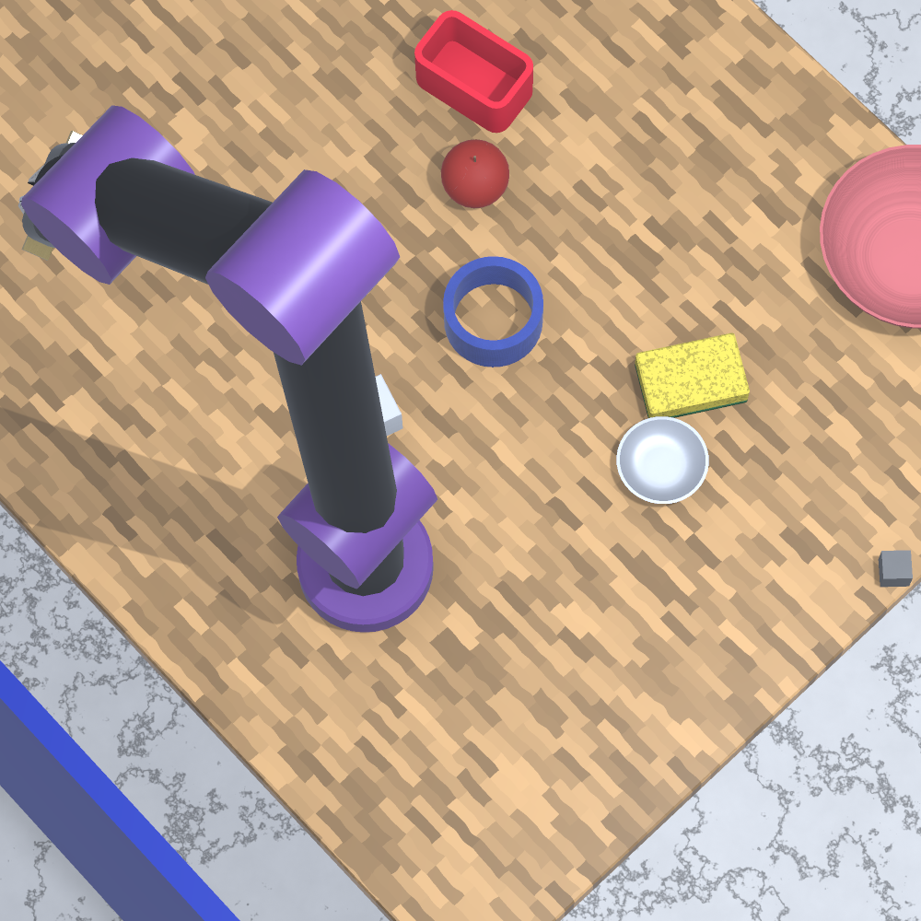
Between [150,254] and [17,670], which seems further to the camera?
[17,670]

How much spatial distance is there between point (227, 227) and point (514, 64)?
84.7 cm

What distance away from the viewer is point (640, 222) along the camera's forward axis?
3153mm

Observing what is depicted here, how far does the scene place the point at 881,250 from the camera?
10.290ft

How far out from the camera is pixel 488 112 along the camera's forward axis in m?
3.14

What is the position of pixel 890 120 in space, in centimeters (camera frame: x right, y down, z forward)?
(52.6, -41.7, 396.5)

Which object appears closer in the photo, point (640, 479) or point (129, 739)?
point (640, 479)

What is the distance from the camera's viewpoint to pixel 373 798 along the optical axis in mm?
2976

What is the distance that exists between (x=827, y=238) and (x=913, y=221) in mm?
102

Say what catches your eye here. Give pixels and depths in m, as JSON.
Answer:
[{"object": "sponge", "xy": [692, 377], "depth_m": 3.071}]

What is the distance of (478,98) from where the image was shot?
3133 mm

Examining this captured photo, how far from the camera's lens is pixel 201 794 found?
12.171 feet

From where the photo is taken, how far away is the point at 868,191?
3.13m

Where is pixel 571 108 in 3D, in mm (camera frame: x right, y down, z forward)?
(109, -347, 3192)

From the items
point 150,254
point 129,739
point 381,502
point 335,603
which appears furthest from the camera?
point 129,739

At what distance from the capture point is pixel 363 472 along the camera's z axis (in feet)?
8.82

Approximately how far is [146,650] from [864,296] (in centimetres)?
76.3

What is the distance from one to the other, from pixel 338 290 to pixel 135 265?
33.41 inches
